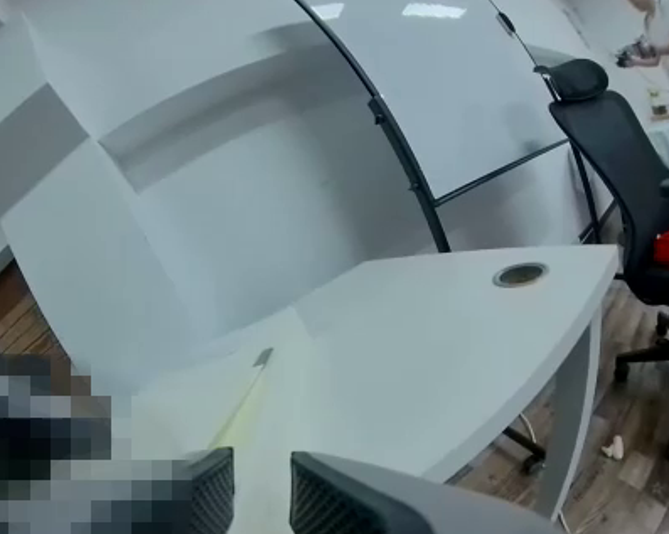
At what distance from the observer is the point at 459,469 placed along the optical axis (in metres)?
0.124

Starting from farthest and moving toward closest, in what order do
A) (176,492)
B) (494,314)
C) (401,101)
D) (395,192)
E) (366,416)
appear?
(395,192) → (401,101) → (494,314) → (366,416) → (176,492)

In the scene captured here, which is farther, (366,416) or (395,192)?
(395,192)

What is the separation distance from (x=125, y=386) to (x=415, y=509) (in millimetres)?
782

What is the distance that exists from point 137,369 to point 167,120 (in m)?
0.786

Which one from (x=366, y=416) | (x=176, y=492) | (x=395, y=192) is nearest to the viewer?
(x=176, y=492)

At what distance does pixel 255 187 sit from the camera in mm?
817

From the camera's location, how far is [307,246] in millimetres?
872

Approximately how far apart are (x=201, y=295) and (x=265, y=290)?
0.212 meters

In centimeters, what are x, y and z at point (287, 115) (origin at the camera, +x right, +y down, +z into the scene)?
(-14.2, -54.4, 86.6)

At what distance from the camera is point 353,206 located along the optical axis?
0.937 m

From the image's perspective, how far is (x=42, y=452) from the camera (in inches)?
1.87

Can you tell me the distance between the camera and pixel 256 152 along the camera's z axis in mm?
824

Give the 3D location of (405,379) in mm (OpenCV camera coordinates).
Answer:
(62, 91, 202)

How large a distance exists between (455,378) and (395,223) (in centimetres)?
86.2

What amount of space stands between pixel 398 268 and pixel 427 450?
0.437 metres

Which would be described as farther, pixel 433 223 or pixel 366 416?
pixel 433 223

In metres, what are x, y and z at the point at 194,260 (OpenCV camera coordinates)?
(-0.437, -0.035, 0.733)

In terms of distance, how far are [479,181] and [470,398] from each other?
0.792m

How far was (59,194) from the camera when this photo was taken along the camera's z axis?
45.0 cm

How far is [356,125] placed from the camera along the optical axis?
954mm

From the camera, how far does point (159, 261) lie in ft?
1.813

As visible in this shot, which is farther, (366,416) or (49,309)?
(49,309)
